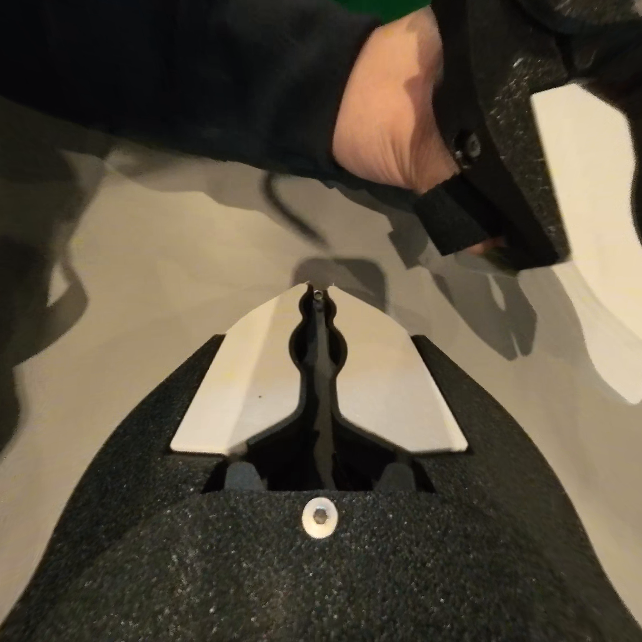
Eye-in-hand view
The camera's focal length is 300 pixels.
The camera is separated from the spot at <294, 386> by 7.7 centimetres.
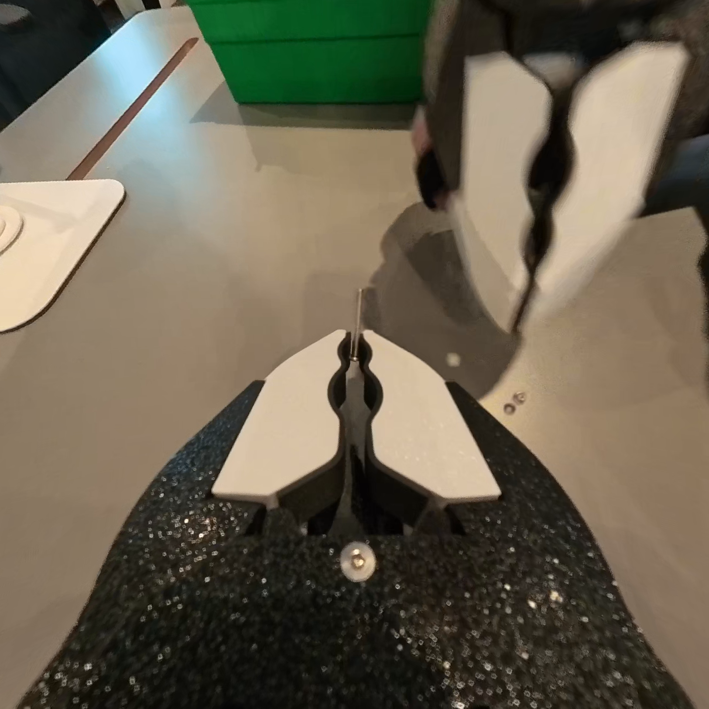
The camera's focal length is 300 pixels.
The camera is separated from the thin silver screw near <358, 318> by 18.4 centimetres.
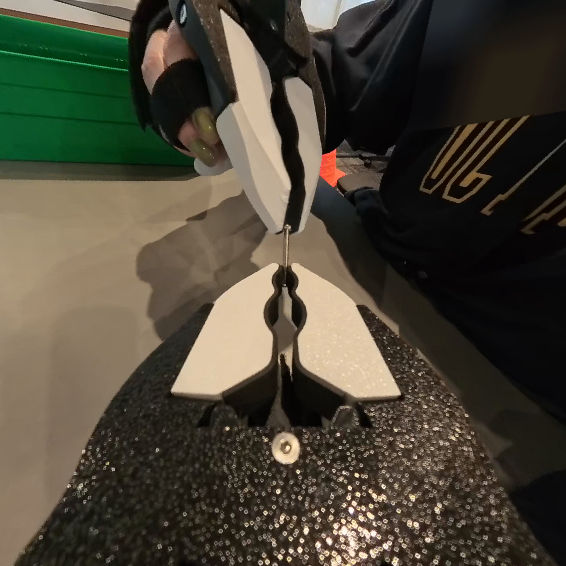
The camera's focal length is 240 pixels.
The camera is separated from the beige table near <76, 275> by 18.9 centimetres.
